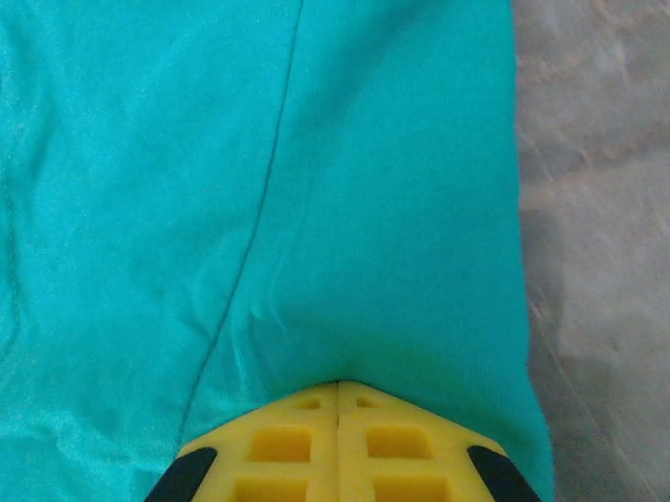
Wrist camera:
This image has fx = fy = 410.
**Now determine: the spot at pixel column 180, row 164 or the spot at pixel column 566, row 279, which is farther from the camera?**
The spot at pixel column 180, row 164.

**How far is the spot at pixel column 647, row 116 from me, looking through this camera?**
Roughly 82 mm.

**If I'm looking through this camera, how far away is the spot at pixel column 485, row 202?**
Roughly 89 mm.

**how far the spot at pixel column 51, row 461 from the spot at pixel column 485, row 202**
Roughly 157 mm.

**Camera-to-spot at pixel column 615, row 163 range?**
Roughly 84 mm.

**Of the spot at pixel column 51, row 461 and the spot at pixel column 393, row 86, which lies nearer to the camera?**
The spot at pixel column 393, row 86.

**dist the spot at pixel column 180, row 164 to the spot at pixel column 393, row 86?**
Roughly 66 mm.

